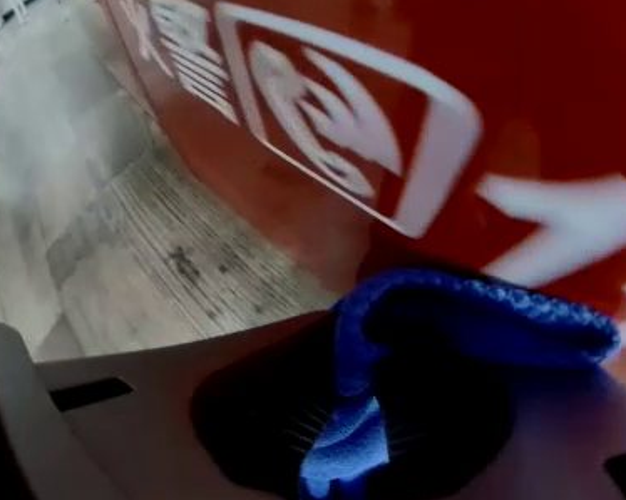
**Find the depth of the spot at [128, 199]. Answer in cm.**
Around 23.2 centimeters.

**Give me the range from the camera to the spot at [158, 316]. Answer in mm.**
Around 204 millimeters.

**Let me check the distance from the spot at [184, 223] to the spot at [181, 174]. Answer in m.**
Around 0.054 meters.

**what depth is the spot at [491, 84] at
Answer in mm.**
Around 23 millimeters.

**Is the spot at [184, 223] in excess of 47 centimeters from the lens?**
No.

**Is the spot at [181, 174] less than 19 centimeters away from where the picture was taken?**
No.

